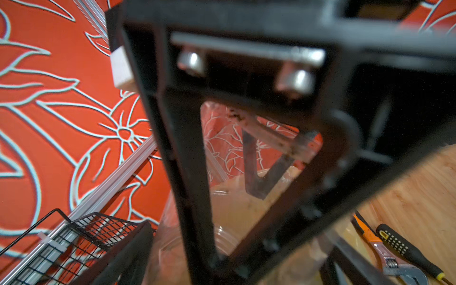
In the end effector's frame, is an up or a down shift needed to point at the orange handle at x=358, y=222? down
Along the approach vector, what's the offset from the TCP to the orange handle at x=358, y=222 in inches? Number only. 7.4
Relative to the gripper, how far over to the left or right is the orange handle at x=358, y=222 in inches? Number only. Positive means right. +11.9
